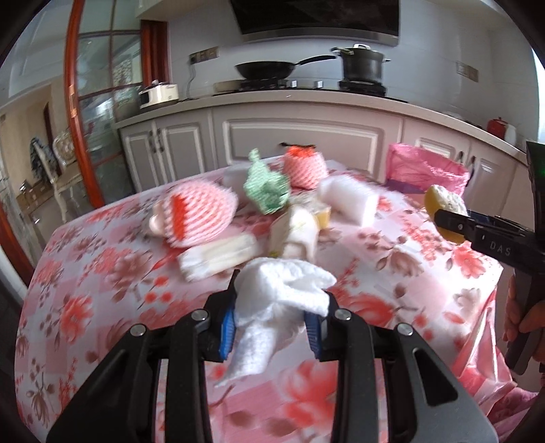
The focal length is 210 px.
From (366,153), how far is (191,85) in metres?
1.383

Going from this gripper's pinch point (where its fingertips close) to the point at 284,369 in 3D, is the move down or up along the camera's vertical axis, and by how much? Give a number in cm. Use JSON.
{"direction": "down", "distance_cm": 8.9}

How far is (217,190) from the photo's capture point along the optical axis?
0.273m

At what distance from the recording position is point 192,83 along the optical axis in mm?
1256

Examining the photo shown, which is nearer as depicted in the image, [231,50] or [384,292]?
[384,292]

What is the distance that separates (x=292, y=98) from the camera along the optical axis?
0.627 meters

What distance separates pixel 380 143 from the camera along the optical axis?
0.629 metres

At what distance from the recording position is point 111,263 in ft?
0.827

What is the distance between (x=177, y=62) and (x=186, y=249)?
171.8 cm

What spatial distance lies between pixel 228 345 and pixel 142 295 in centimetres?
20.1

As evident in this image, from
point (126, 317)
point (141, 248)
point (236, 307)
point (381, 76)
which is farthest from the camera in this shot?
point (381, 76)

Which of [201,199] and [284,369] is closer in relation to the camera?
[284,369]

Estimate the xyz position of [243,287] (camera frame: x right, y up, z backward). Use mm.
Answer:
(-12, -28, -89)

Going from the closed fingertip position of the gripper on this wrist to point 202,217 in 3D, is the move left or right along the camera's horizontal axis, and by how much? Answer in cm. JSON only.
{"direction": "left", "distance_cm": 8.4}

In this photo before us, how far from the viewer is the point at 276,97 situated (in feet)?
2.107

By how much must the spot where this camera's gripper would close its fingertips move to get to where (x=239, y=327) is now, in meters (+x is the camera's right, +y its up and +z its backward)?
(-0.014, -0.010, 0.047)

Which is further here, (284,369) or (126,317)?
(126,317)

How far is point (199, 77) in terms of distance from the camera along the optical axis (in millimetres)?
1211

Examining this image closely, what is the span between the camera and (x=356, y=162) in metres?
0.703

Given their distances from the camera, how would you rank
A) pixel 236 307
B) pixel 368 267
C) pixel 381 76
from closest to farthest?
pixel 236 307
pixel 368 267
pixel 381 76

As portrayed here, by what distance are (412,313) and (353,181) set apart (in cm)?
22.0

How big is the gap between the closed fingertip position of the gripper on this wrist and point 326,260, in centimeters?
14.1

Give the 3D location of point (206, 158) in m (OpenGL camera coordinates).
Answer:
(-0.307, 0.307, -0.924)

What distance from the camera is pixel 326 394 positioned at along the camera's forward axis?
12.6 centimetres

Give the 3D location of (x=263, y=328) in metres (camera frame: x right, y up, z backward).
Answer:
(-0.003, -0.043, -0.080)

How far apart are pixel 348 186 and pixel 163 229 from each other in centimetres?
28.1

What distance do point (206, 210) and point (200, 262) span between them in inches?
2.55
